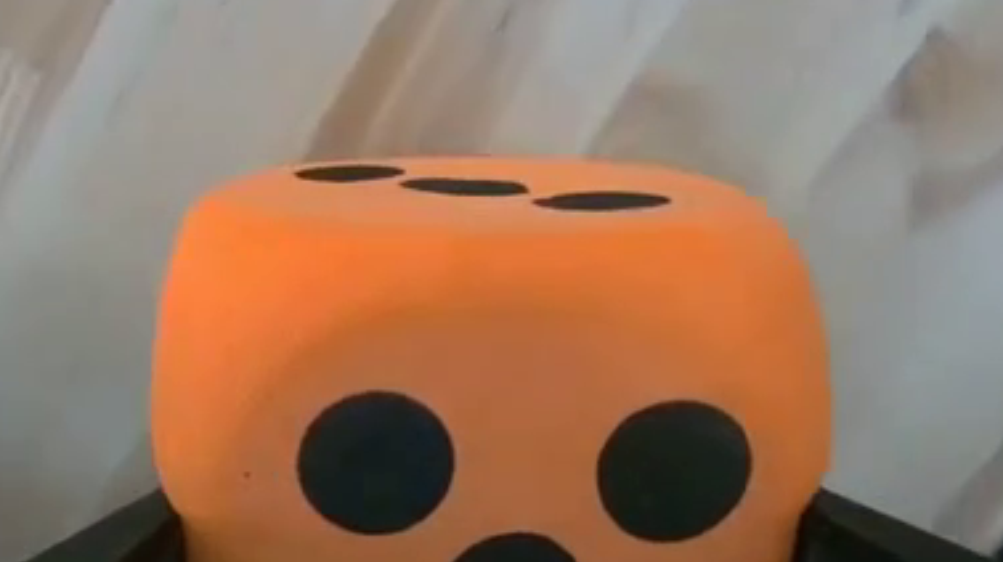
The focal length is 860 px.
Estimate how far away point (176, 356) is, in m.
0.09
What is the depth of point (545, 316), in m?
0.09
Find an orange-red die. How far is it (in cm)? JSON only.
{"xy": [492, 391], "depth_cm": 8.8}
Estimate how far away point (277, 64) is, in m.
0.16
